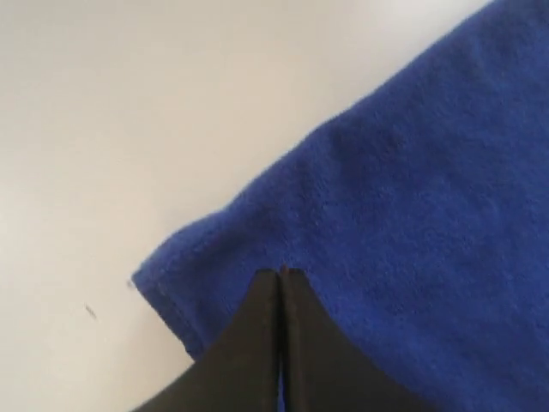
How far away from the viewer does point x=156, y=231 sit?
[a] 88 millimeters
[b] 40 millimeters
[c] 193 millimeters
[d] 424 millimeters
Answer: [c] 193 millimeters
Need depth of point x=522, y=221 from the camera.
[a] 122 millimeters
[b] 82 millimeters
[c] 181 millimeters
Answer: [c] 181 millimeters
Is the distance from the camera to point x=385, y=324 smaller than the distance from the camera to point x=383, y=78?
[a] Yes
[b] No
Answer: [a] Yes
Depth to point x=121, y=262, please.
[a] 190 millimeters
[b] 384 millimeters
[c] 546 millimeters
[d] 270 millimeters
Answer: [a] 190 millimeters
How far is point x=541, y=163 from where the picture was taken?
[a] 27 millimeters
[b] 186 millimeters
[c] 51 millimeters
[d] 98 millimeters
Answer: [b] 186 millimeters
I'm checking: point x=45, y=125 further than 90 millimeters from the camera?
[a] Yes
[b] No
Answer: [a] Yes
